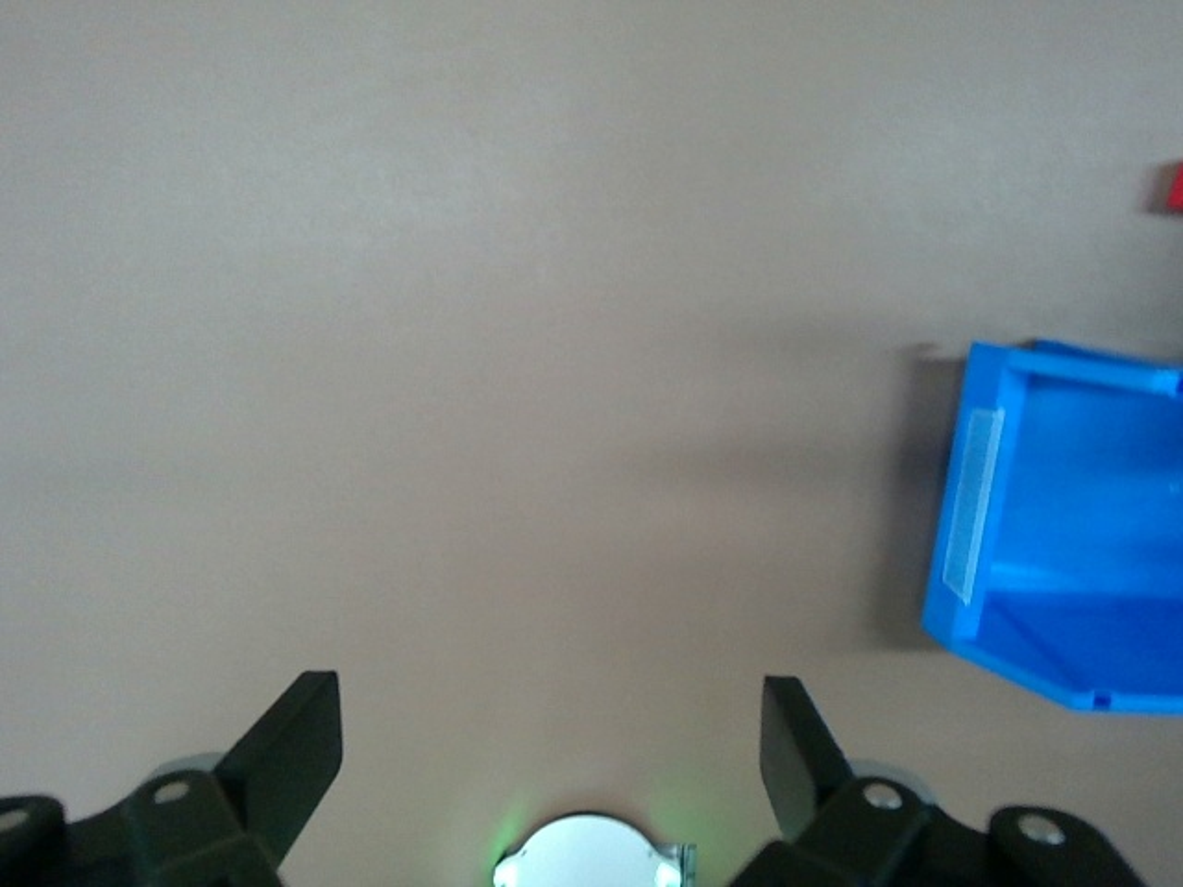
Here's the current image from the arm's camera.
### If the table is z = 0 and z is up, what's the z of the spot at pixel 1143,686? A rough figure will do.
approx. 117 mm

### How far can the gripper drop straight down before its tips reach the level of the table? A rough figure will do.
approx. 425 mm

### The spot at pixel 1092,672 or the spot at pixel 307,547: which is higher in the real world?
the spot at pixel 1092,672

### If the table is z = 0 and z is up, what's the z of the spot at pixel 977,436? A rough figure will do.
approx. 37 mm

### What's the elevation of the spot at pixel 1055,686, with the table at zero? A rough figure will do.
approx. 120 mm

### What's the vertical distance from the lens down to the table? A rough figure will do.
approx. 566 mm

